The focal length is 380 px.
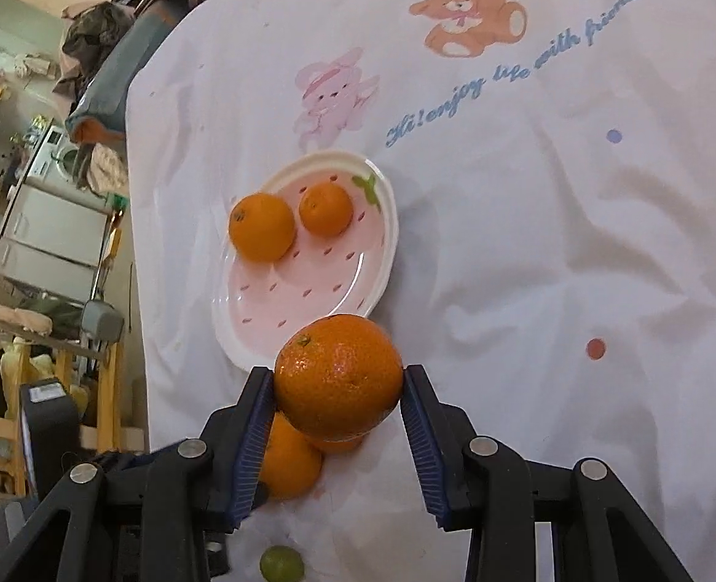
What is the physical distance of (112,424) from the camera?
1.22 metres

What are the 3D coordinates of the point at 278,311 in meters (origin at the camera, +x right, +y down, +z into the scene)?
(-0.068, 0.018, 0.323)

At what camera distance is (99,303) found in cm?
176.0

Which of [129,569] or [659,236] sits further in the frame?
[659,236]

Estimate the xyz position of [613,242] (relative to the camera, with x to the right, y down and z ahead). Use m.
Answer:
(0.142, -0.026, 0.174)

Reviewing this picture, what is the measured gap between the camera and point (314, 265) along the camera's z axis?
0.32 metres

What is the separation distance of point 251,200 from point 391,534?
27.6 cm

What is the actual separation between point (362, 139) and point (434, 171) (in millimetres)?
92

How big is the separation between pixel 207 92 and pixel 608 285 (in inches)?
23.82

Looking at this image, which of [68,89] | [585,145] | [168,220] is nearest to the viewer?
[585,145]

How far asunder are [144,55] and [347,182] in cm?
63.7

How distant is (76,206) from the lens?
7.057 ft

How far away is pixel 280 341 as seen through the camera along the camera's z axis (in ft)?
1.00

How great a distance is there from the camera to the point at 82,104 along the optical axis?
1.464 ft

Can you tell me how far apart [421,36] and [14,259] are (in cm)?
259.5

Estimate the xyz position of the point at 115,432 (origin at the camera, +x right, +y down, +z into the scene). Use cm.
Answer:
(-95.8, 57.7, 121.6)

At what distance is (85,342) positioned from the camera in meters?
1.86

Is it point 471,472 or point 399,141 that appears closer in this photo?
point 471,472

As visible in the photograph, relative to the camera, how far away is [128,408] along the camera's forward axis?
57.14 inches

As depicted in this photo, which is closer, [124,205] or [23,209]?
[23,209]

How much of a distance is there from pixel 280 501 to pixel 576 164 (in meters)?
0.30

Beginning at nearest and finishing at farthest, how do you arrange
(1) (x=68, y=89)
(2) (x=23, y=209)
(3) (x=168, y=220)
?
(3) (x=168, y=220) < (1) (x=68, y=89) < (2) (x=23, y=209)

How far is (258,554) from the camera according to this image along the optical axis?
0.24 metres
